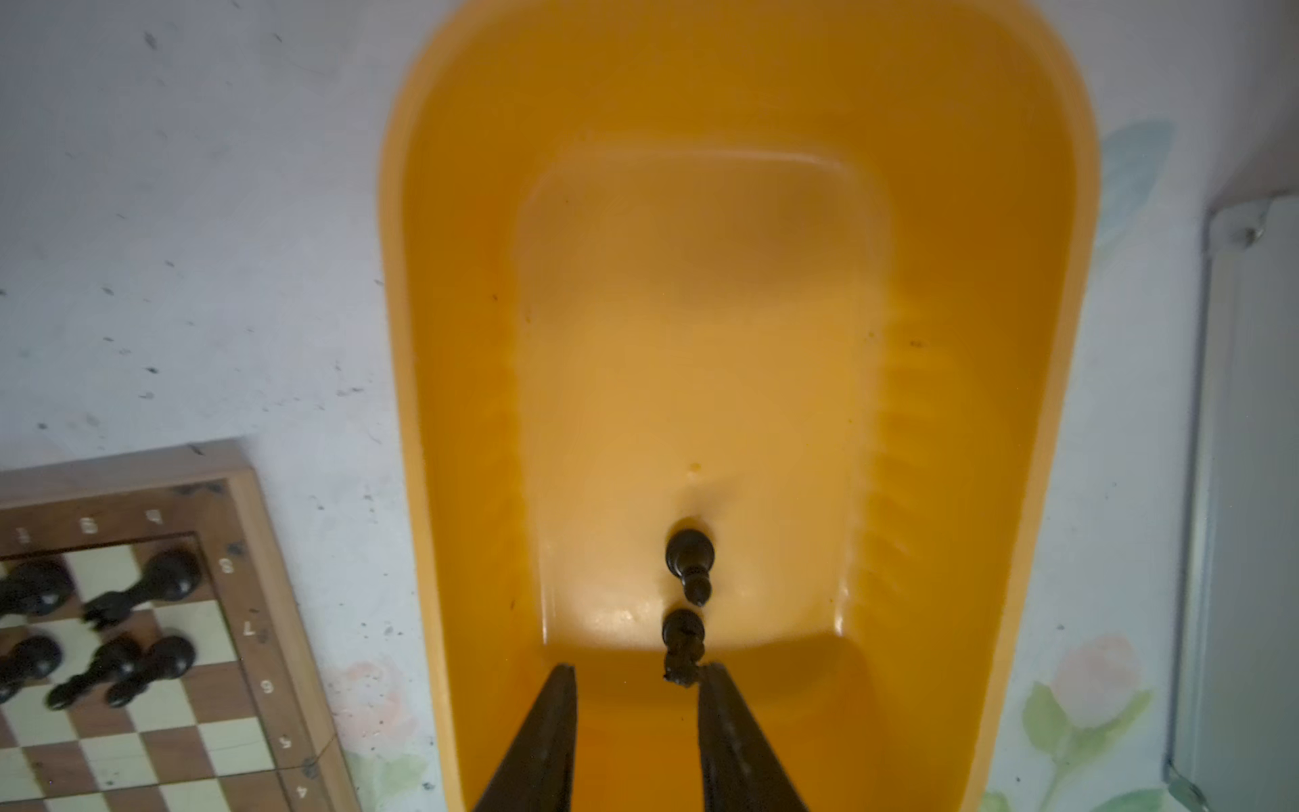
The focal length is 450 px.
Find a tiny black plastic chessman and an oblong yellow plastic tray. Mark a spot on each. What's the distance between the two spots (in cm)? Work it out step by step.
Tiny black plastic chessman: at (115, 658), depth: about 17.6 cm
Oblong yellow plastic tray: at (737, 224), depth: about 16.1 cm
Gap in the image plane: about 28.2 cm
Depth gap = 17.6 - 16.1 = 1.5 cm
Straight-line distance = sqrt(gap in the image plane^2 + depth gap^2) = sqrt(28.2^2 + 1.5^2) = 28.2 cm
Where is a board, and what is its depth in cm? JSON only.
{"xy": [223, 739], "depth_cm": 19.1}
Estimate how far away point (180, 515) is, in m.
0.170
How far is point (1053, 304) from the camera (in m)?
0.110
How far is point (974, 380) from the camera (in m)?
0.134
